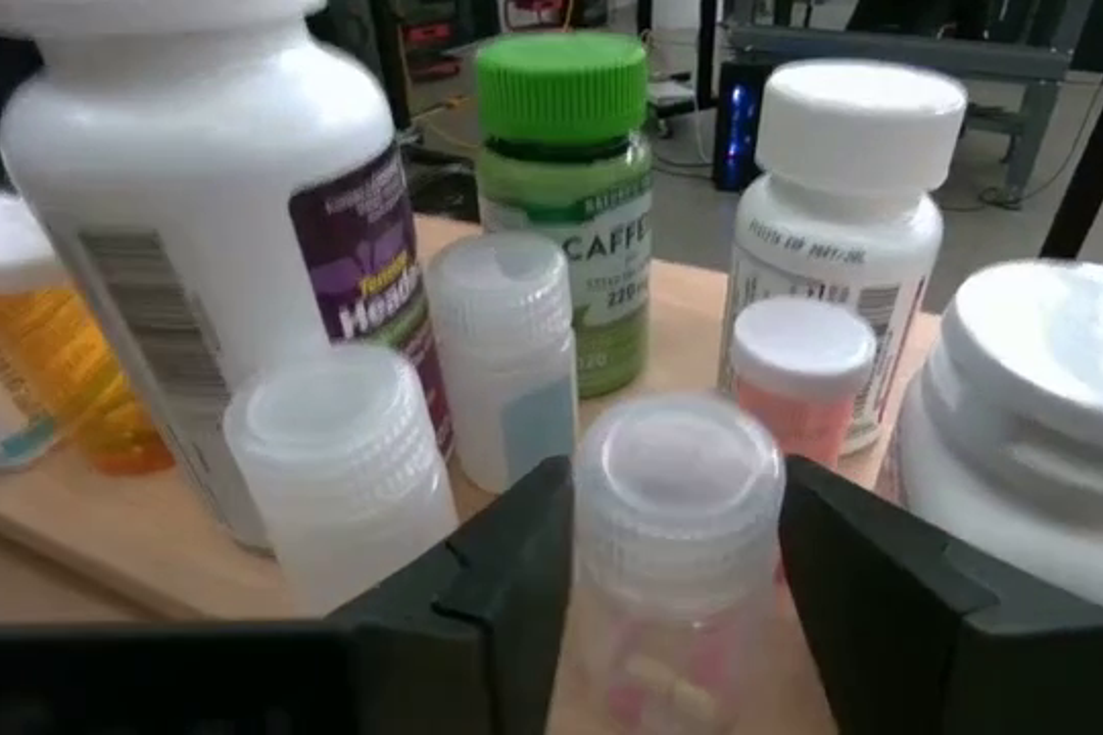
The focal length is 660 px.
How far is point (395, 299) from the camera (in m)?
0.134
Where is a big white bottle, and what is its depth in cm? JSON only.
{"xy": [223, 203], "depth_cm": 10.4}
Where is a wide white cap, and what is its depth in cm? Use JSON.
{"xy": [1087, 409], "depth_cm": 7.1}
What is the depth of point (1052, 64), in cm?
224.6
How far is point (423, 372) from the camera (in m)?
0.149
